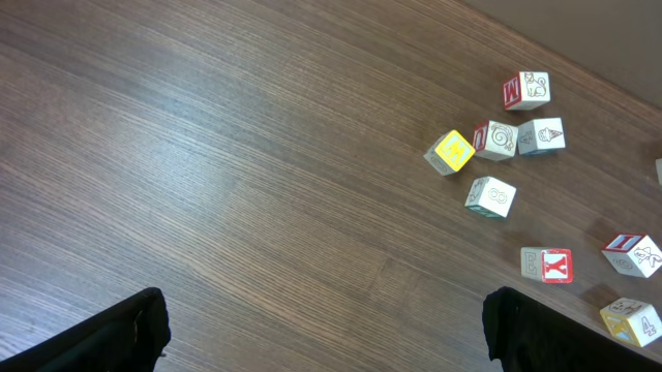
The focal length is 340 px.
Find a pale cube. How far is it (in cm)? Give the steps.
Position in the image: (490, 196)
Opposite edges: (483, 215), (497, 179)
Size in the image = √((497 - 483)² + (215 - 179)²) = 39 px
Physical size ≈ 3.6 cm
Distance = focal length · physical size / size in the image = 340 · 3.6 / 39 = 31.4 cm
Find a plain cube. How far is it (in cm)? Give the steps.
Position in the image: (494, 134)
Opposite edges: (490, 159), (499, 123)
Size in the image = √((499 - 490)² + (159 - 123)²) = 37 px
Physical size ≈ 3.5 cm
Distance = focal length · physical size / size in the image = 340 · 3.5 / 37 = 32.2 cm
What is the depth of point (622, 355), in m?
0.06
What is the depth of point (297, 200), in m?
0.33
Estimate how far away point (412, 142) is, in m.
0.34
